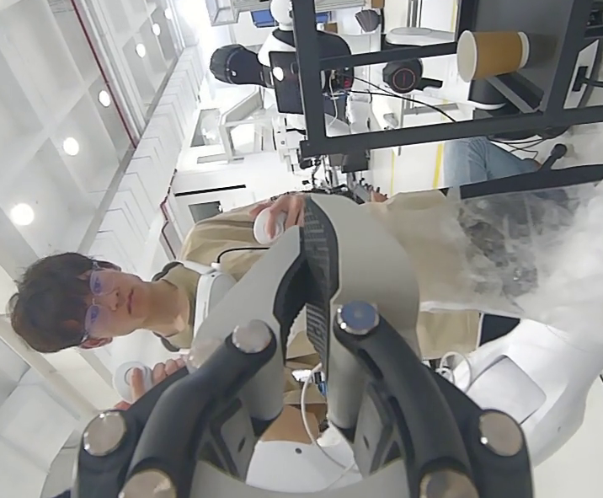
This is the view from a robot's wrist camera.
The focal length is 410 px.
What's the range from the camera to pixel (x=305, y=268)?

0.11m.

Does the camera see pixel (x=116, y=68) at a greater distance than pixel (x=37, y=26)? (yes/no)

Yes.

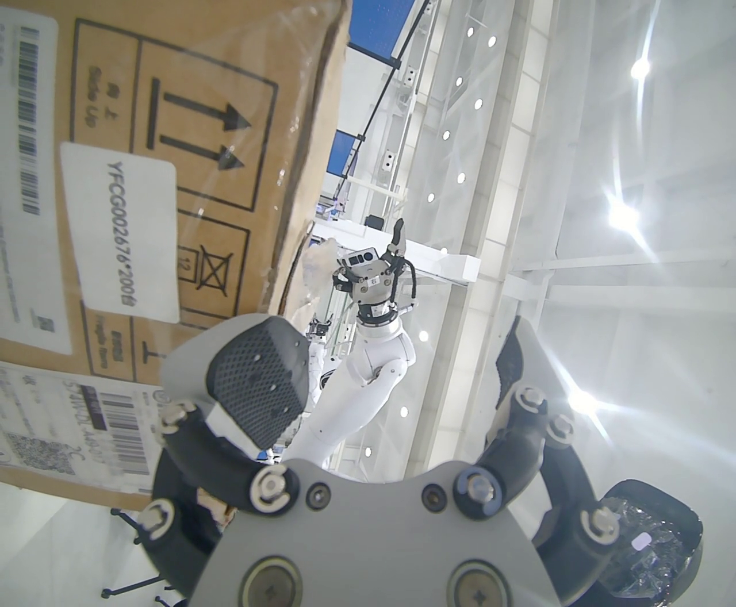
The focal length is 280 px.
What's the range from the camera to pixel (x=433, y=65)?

5.83m.

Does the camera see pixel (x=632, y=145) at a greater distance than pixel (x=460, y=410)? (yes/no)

No.

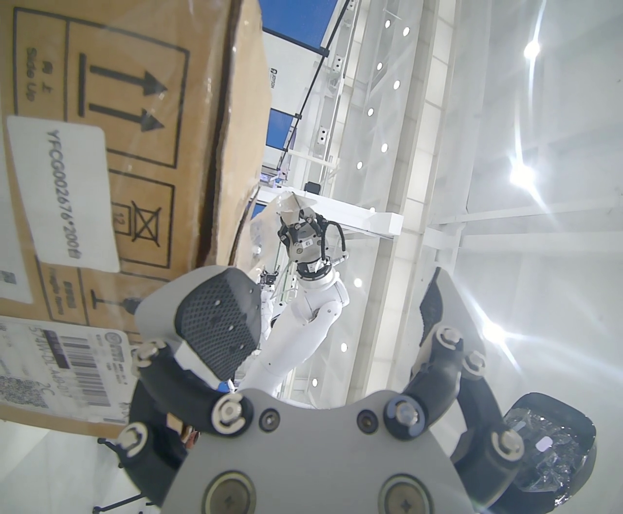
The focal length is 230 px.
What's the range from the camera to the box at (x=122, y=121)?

0.07m.

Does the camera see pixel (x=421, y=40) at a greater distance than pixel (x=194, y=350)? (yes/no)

Yes.

